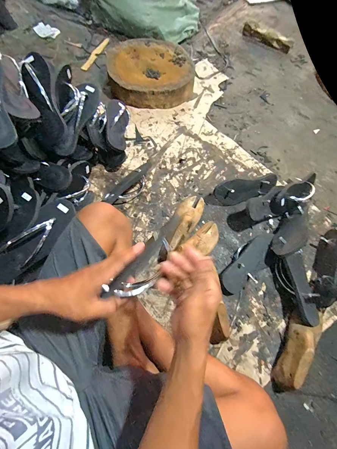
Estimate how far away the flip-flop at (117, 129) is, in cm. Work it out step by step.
Edges: (118, 100), (117, 151)
Physical size ≈ 18.0 cm
Size in pixels = √((118 - 117)² + (151 - 100)²) = 51 px
Focal length ≈ 220 px
Distance = focal length · physical size / size in pixels = 220 · 18.0 / 51 = 77.6 cm
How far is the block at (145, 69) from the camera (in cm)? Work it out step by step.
Edges: (107, 72), (195, 72)
Physical size ≈ 38.0 cm
Size in pixels = 195 - 107 = 88 px
Distance = focal length · physical size / size in pixels = 220 · 38.0 / 88 = 95.0 cm
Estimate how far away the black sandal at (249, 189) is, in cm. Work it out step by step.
Edges: (213, 195), (277, 181)
Physical size ≈ 21.9 cm
Size in pixels = √((277 - 213)² + (195 - 181)²) = 66 px
Distance = focal length · physical size / size in pixels = 220 · 21.9 / 66 = 73.0 cm
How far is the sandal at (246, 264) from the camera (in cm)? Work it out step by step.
Edges: (220, 284), (273, 235)
Physical size ≈ 21.8 cm
Size in pixels = √((273 - 220)² + (284 - 235)²) = 72 px
Distance = focal length · physical size / size in pixels = 220 · 21.8 / 72 = 66.6 cm
